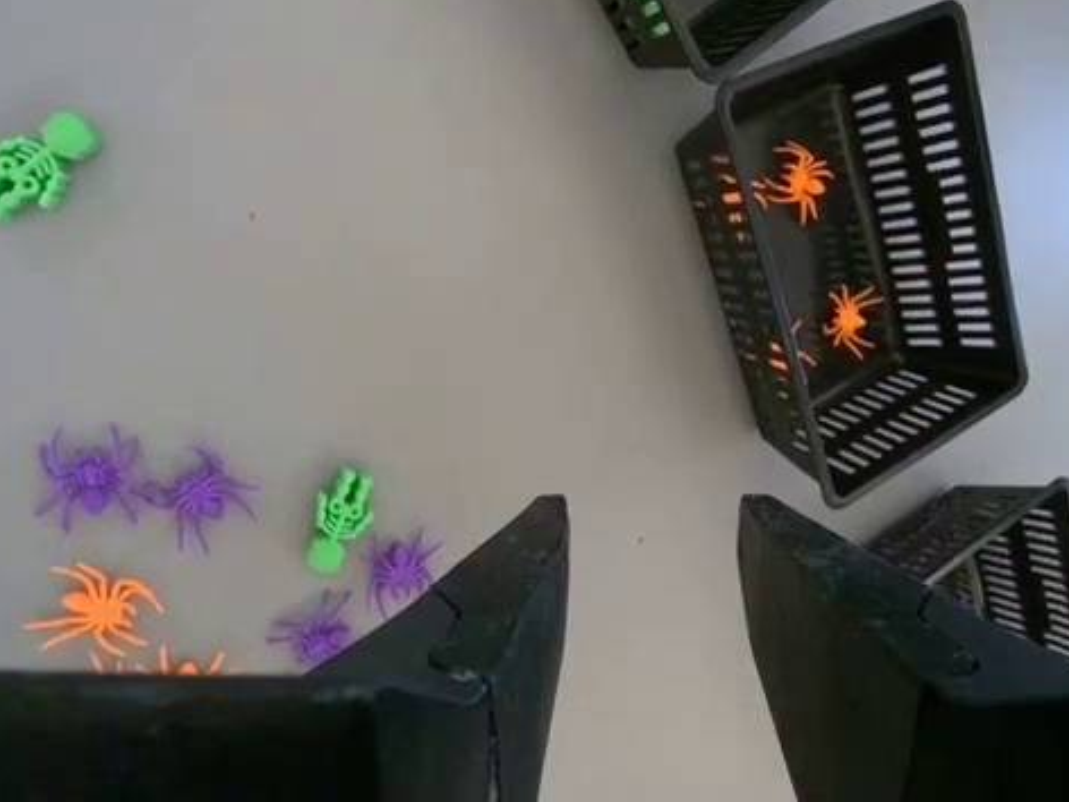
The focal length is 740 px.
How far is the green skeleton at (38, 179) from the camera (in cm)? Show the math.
Actual size: about 2.2 cm
Endpoints: (17, 136), (52, 207)
Apparent size = sqrt((52 - 17)^2 + (207 - 136)^2) = 79 px
Distance = focal length * actual size / apparent size = 740 * 2.2 / 79 = 20.6 cm
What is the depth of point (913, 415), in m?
0.306
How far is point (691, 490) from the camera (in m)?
0.316
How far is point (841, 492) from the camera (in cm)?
27.7
